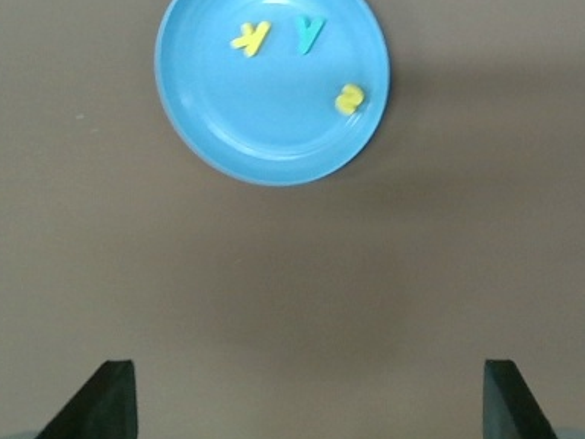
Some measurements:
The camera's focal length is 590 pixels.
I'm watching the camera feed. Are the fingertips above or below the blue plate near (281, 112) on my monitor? In the image, the fingertips are below the blue plate near (281, 112).
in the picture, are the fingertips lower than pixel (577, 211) Yes.
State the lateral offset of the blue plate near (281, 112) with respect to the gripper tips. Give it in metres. I'd say 0.050 metres to the left.
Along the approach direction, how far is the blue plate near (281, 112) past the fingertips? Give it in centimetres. Around 36.1 centimetres forward.
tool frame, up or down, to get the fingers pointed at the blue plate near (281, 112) Move the gripper up.
